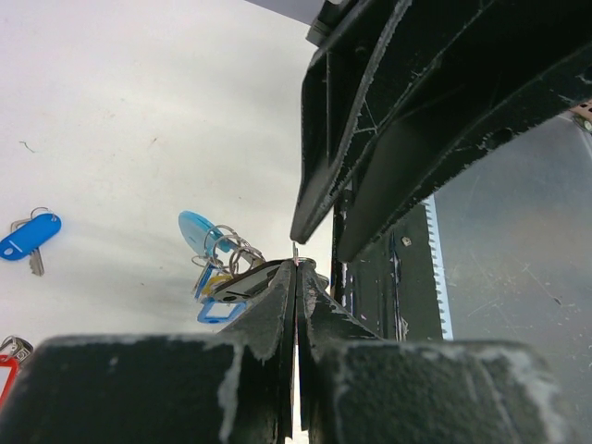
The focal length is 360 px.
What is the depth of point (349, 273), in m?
0.38
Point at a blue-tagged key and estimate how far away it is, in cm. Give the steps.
Location: (17, 245)
Edges: (21, 226), (37, 247)
Apparent span = √((37 − 21)² + (247 − 226)²) = 26 px
Physical span ≈ 2.1 cm
Depth = focal length × physical span ÷ apparent span = 360 × 2.1 ÷ 26 = 29.1 cm
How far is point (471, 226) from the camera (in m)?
0.47
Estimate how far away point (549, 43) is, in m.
0.11
